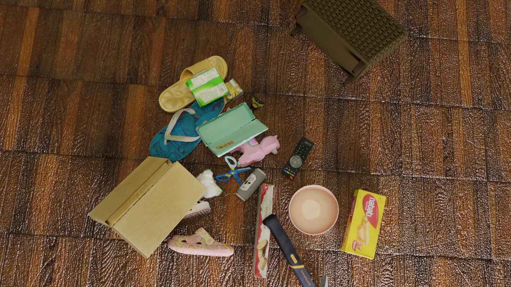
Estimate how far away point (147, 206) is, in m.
0.975
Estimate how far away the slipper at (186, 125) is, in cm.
115.1
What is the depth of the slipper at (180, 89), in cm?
118.7
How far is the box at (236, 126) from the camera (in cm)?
112.9
